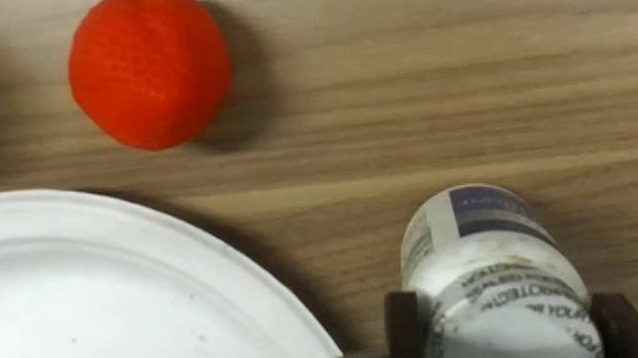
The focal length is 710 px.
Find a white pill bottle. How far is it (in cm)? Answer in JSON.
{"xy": [487, 242], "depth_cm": 17.1}
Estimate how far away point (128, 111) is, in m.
0.19
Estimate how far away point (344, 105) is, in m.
0.23
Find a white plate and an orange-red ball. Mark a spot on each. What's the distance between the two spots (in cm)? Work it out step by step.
White plate: pixel (48, 352), depth ≈ 26.1 cm
Orange-red ball: pixel (149, 68), depth ≈ 18.4 cm
Offset across the image ≈ 10.6 cm
Depth offset = 26.1 - 18.4 = 7.7 cm
Straight-line distance = √(offset across the image² + depth offset²) = √(10.6² + 7.7²) = 13.1 cm
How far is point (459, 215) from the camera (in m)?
0.19
